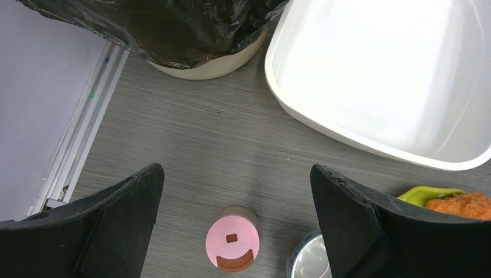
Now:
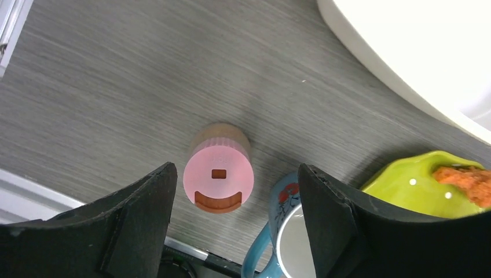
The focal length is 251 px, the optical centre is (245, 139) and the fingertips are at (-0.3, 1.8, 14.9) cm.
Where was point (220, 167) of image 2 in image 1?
[231, 232]
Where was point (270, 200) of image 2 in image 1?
[286, 264]
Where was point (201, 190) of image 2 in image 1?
[220, 254]
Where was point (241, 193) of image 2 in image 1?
[252, 250]
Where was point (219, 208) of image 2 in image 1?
[237, 267]
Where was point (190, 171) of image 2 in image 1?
[210, 240]
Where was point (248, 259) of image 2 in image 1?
out of view
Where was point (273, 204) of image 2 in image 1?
[287, 264]
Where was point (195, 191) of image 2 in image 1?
[216, 256]
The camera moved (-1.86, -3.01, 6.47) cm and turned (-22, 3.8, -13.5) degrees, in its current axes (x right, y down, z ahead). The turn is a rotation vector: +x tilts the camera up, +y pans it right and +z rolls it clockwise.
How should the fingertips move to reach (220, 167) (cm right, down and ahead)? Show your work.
Match in image 1: (231, 232)
Lens distortion: small
Corrected for the turn = (231, 232) rotated by (22, -3.8, 13.5) degrees = (206, 125)
Shift in y = 125 - 167 = -42 px
Pixels from centre = 125 - 139 = -14 px
Depth = (focal length * move down - pixels from centre * move ahead) / shift = (251 * (-3.01) - (-14) * 6.47) / (-42) = (-755.51 - (-90.58)) / (-42) = -664.93 / (-42) = 15.8 cm
Right of the camera = (x - centre x) * depth / focal length = (220 - 245) * 15.8 / 251 = -1.6 cm
Down from the camera = (y - centre y) * depth / focal length = (167 - 139) * 15.8 / 251 = 1.8 cm
From the fingertips = (right, down, depth) - fingertips = (-1.6, 1.8, 15.8) - (-0.3, 1.8, 14.9) = (-1.3, 0.0, 0.9) cm
Between the fingers? maybe
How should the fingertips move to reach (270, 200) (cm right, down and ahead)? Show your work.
Match in image 1: (286, 264)
Lens distortion: small
Corrected for the turn = (286, 264) rotated by (22, -3.8, 13.5) degrees = (249, 162)
Shift in y = 162 - 200 = -38 px
Pixels from centre = 162 - 139 = 23 px
Depth = (focal length * move down - pixels from centre * move ahead) / shift = (251 * (-3.01) - 23 * 6.47) / (-38) = (-755.51 - 148.81) / (-38) = -904.32 / (-38) = 23.8 cm
Right of the camera = (x - centre x) * depth / focal length = (270 - 245) * 23.8 / 251 = 2.4 cm
Down from the camera = (y - centre y) * depth / focal length = (200 - 139) * 23.8 / 251 = 5.8 cm
From the fingertips = (right, down, depth) - fingertips = (2.4, 5.8, 23.8) - (-0.3, 1.8, 14.9) = (2.7, 4.0, 8.9) cm
Between the fingers? no
